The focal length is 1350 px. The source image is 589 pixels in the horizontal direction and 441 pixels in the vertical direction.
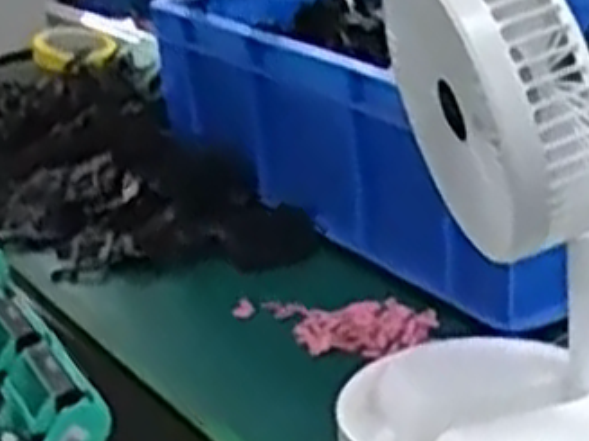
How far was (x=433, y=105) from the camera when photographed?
668 mm

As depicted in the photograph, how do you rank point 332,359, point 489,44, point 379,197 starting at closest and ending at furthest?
point 489,44, point 332,359, point 379,197

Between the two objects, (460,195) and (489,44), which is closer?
(489,44)

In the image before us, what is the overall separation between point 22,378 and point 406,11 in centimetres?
29.8

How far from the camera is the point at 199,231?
1.050 metres

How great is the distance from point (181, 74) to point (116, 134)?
0.115 m

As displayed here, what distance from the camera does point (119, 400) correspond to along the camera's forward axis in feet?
3.214

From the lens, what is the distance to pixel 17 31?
1627mm

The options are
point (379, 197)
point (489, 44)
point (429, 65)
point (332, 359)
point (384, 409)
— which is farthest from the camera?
point (379, 197)

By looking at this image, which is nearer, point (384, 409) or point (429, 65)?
point (429, 65)

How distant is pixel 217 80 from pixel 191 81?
0.035 m

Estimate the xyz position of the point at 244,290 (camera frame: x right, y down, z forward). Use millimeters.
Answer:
(-35, 49, 947)

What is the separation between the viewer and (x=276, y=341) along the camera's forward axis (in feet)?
2.982

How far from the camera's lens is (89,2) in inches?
107.68

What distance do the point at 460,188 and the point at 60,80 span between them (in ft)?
2.276

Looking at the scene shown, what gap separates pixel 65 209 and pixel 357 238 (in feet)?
0.847

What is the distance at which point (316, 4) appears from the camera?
103.1 cm

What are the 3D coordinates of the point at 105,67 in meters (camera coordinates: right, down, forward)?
(-0.180, -0.145, 1.285)

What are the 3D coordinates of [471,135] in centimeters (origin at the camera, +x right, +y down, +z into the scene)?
(8.3, -4.0, 63.2)

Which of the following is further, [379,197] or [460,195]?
[379,197]

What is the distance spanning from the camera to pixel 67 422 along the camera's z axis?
0.703 metres

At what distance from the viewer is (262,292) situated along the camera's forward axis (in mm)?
952

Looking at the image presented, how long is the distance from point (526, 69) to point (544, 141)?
32 mm
